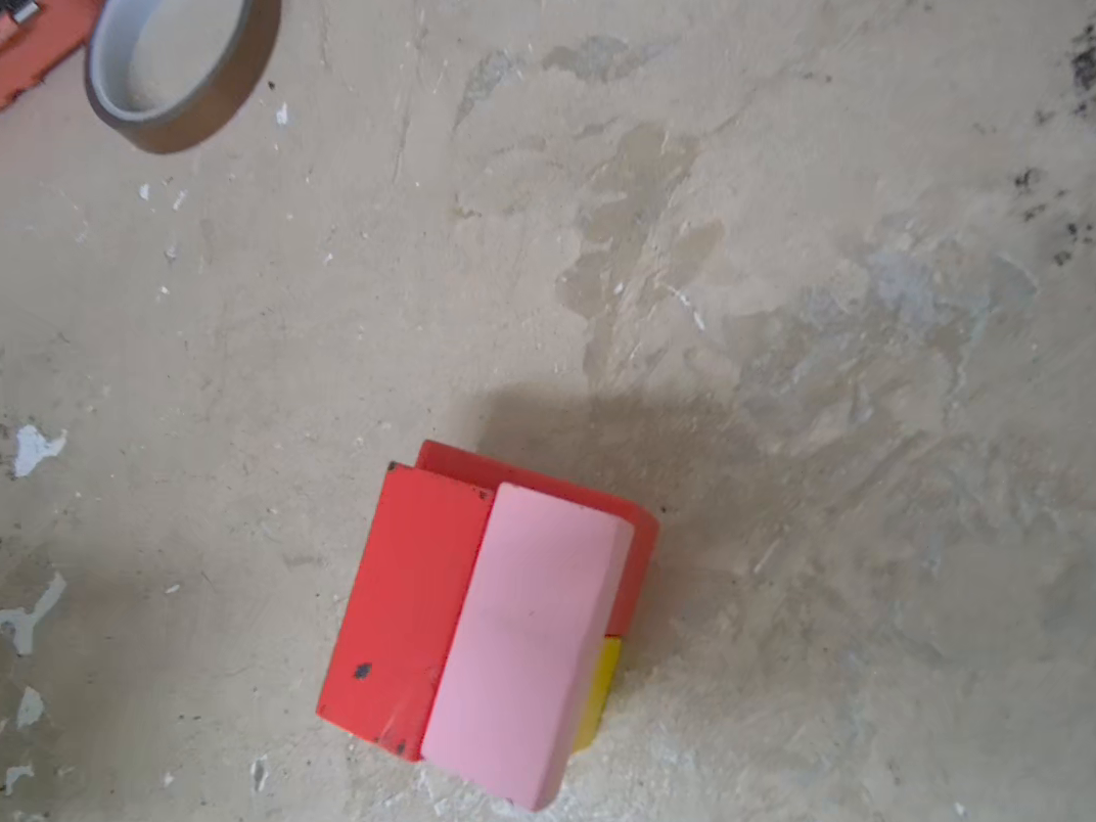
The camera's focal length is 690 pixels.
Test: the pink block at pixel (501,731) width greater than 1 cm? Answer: yes
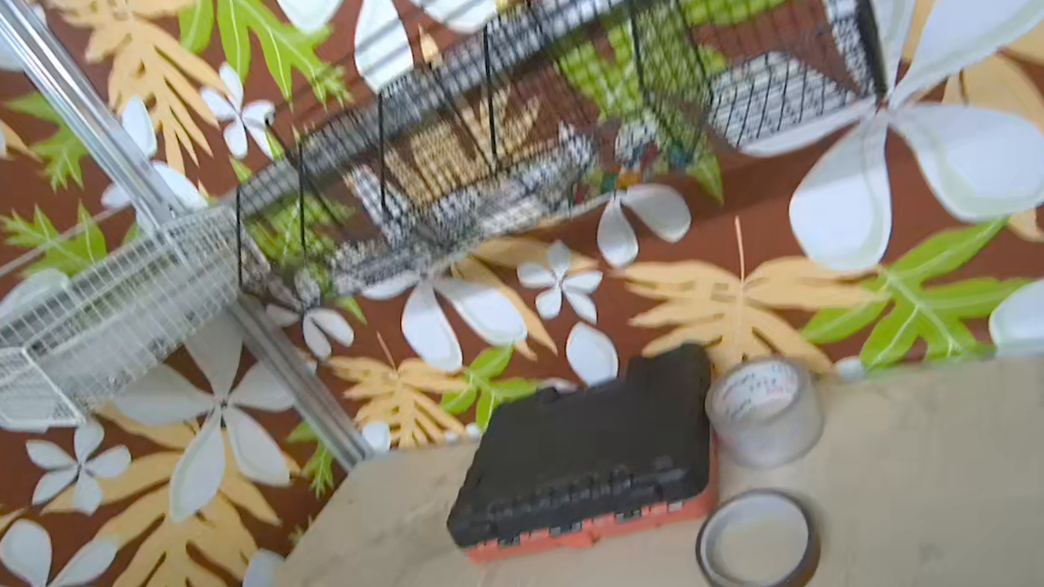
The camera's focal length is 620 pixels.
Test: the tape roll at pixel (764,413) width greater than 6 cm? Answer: yes
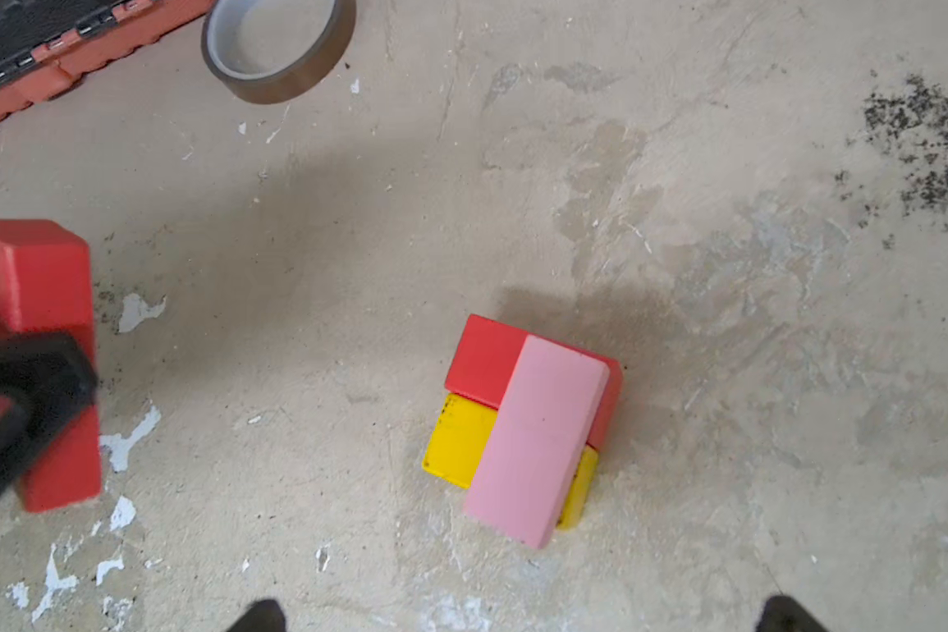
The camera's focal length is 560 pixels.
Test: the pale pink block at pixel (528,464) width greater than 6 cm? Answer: no
